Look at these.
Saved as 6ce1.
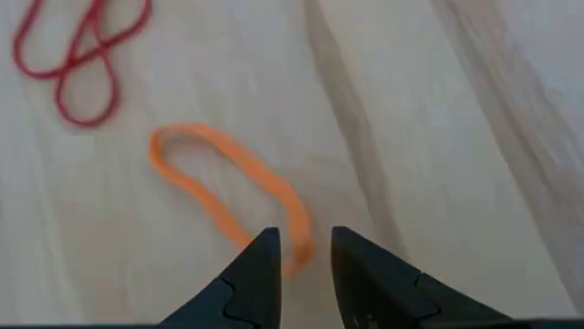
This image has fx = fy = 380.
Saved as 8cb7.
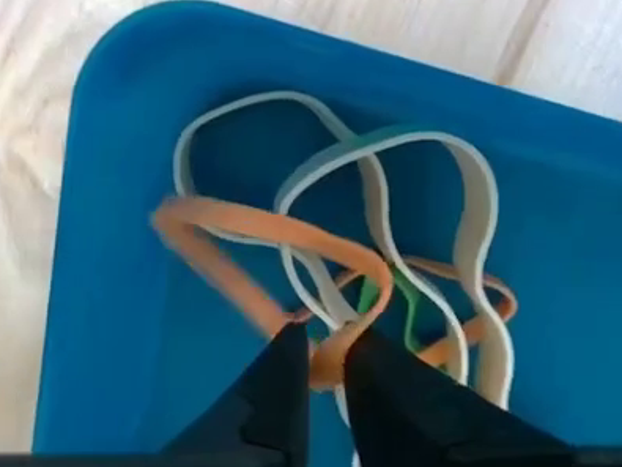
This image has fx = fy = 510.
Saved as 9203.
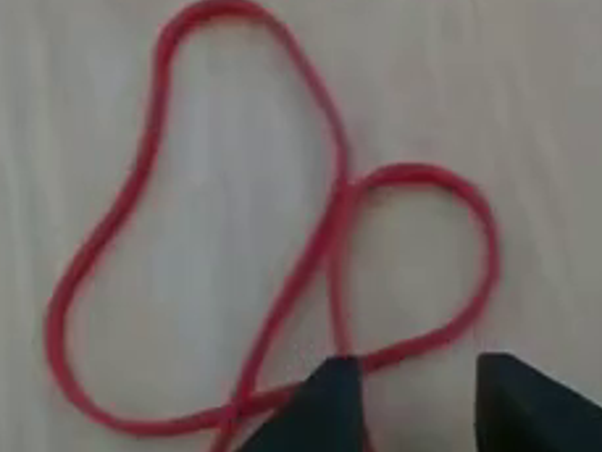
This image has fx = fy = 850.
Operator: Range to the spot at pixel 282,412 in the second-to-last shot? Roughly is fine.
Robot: It's roughly 7 cm from the lens.
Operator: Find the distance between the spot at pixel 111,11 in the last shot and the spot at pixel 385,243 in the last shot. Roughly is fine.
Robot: Estimated: 6 cm.
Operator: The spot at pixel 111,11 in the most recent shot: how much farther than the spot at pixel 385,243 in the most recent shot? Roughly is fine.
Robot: It's 2 cm deeper.
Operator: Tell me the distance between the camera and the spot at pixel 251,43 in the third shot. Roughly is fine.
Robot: About 14 cm.
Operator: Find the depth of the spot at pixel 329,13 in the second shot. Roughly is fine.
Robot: Maybe 13 cm.
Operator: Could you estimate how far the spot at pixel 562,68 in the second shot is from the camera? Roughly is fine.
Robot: Estimated at 14 cm.
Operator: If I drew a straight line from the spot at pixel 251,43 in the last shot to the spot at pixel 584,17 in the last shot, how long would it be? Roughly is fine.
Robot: Estimated: 5 cm.
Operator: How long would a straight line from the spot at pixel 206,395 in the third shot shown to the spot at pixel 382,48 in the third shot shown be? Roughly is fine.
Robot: They're about 6 cm apart.
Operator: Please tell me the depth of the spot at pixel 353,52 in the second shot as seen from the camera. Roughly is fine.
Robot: The depth is 13 cm.
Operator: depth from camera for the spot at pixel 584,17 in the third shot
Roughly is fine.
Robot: It's roughly 13 cm from the lens.
